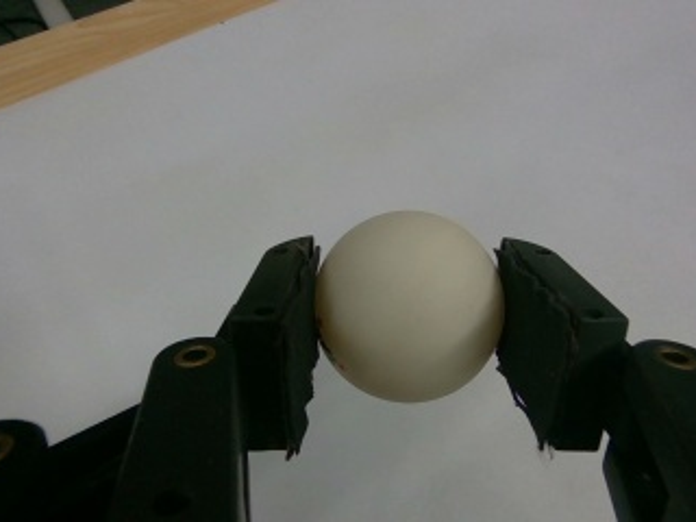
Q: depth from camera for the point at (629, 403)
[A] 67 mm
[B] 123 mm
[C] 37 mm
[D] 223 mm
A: A
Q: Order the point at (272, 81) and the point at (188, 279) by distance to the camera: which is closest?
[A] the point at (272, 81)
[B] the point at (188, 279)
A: B
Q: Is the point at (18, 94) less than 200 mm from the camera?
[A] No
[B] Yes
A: A
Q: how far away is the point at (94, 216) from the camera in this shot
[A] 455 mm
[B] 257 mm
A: B
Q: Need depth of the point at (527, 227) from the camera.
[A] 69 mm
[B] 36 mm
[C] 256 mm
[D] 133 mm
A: C
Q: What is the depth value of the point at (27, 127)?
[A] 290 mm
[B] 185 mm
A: A
